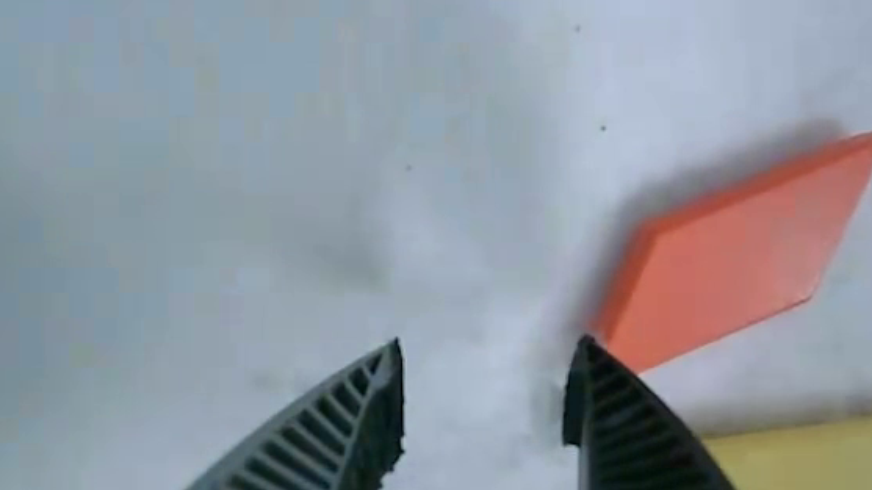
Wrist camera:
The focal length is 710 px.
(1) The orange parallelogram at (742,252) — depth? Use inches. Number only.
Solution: 5.3
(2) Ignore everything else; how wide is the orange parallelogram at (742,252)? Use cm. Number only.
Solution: 2.6
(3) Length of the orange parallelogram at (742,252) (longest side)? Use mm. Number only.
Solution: 54
